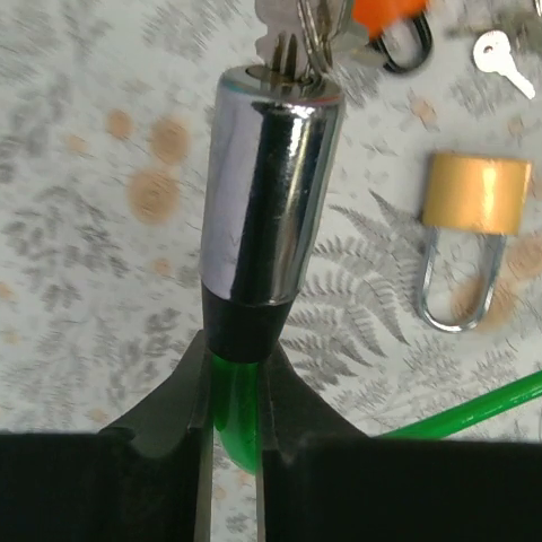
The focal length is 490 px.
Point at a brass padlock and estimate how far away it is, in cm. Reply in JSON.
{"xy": [477, 191], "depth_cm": 28.8}
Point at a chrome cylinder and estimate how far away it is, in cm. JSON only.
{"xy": [277, 119], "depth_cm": 7.2}
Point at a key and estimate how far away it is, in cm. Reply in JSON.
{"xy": [494, 47], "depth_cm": 28.3}
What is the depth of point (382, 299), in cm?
33.4
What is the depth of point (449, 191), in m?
0.293
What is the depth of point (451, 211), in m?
0.295
